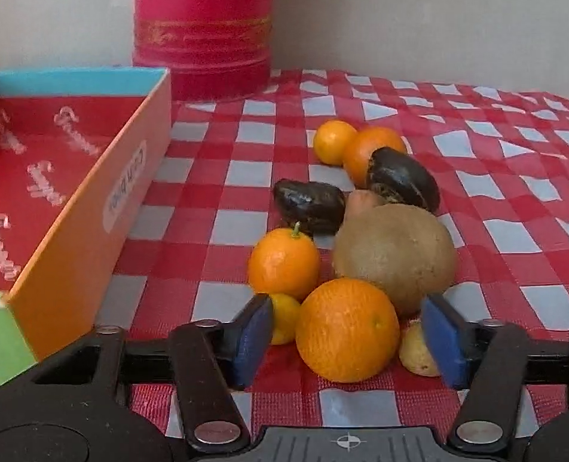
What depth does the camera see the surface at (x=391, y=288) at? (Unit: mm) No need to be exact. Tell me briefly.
I'd say 177 mm.

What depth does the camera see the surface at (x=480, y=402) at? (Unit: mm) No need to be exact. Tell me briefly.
I'd say 67 mm.

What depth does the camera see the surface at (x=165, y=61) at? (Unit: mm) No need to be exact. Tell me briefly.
I'd say 386 mm.

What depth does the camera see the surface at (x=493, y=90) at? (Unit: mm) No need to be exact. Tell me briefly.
I'd say 497 mm.

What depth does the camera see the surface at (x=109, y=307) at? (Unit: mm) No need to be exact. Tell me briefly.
I'd say 194 mm.

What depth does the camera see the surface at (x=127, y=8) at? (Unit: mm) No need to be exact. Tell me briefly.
I'd say 490 mm.

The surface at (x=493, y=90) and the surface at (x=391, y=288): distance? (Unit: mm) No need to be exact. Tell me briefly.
Roughly 435 mm in a straight line.

